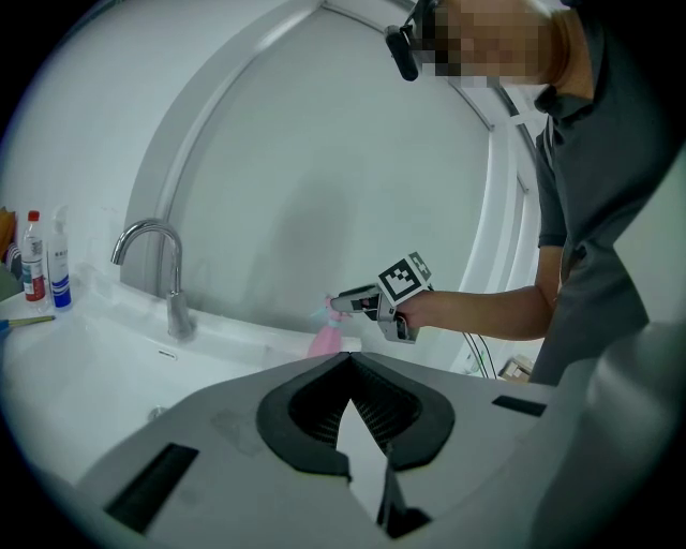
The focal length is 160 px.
Find the pink spray bottle and give the pixel. If it isn't there, say "N/A".

<325, 339>

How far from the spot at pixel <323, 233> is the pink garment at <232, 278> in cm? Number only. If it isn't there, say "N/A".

N/A

Point to a pale wall, then give the depth in cm. If it isn't there, say "N/A".

<321, 161>, 52.3 cm

